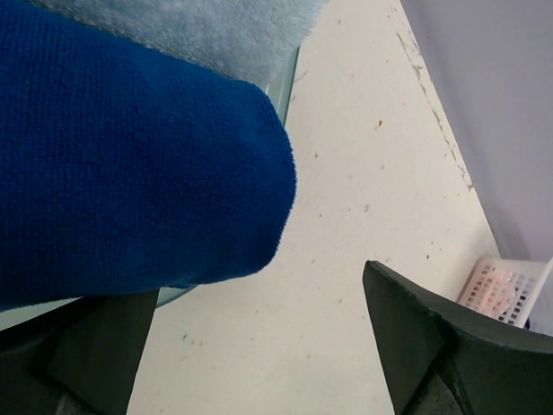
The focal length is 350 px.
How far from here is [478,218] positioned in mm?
560

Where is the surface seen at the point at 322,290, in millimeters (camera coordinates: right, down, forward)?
(47, 85, 357)

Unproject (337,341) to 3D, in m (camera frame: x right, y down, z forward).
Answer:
(0.069, 0.153, 0.397)

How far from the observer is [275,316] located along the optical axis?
323 mm

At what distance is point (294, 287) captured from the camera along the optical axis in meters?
0.329

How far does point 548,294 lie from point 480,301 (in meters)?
0.187

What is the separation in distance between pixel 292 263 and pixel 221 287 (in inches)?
2.88

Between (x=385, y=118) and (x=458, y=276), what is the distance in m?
0.354

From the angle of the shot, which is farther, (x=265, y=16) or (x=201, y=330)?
(x=201, y=330)

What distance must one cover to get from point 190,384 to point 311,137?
0.741ft

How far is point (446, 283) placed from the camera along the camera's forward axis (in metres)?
0.548

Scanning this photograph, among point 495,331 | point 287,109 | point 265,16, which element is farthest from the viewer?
point 287,109

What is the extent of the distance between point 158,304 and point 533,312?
32.33 inches

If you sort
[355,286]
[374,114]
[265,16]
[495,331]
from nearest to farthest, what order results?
[495,331] → [265,16] → [374,114] → [355,286]

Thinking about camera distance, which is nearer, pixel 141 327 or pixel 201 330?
pixel 141 327

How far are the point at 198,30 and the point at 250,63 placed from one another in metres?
0.020

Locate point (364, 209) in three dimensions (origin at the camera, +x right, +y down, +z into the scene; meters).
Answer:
(0.093, 0.002, 0.367)

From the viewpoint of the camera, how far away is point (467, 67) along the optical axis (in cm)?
35.7

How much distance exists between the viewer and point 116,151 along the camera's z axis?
3.01 inches

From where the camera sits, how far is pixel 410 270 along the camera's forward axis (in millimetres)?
462

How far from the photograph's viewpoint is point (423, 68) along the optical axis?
0.369m

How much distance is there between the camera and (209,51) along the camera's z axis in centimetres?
10.3

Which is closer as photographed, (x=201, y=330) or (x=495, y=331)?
(x=495, y=331)
